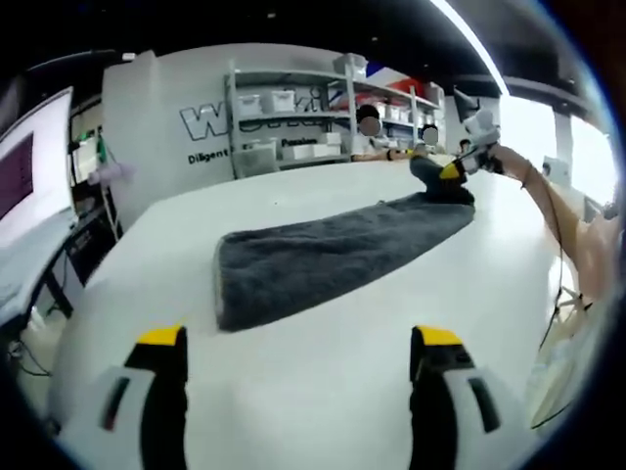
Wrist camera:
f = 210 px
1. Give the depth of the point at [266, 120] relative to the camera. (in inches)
94.8
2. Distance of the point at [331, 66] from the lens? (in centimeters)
249.9
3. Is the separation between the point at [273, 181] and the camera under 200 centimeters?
yes
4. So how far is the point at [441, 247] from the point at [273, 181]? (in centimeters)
70.4
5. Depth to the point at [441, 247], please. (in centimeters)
27.3
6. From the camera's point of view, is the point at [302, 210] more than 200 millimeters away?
yes
